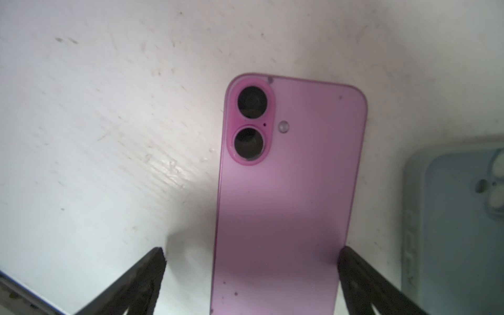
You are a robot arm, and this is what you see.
the pink phone less than 8 cm from the end effector fingertips
(yes/no) yes
What's the fingertip-to-target distance if the target is the grey-blue case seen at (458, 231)? around 12.5 cm
